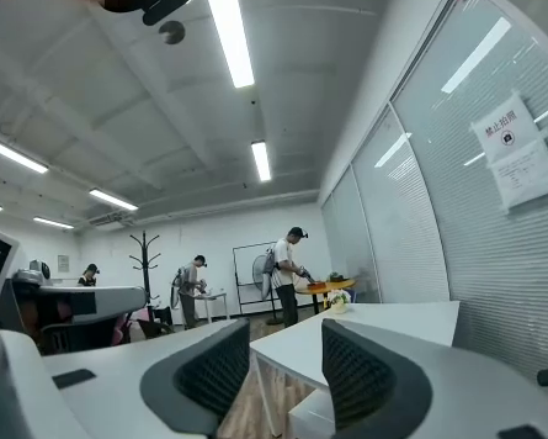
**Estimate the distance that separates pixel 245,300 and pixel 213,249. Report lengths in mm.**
About 1561 millimeters.

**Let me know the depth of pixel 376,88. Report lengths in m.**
The depth is 1.434 meters.

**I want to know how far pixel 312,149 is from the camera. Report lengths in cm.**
The camera is 418.9 centimeters from pixel 312,149.

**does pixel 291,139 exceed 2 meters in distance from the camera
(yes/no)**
yes

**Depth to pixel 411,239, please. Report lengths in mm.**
That's 1365 millimeters.

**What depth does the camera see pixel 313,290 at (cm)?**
270.6 centimeters.

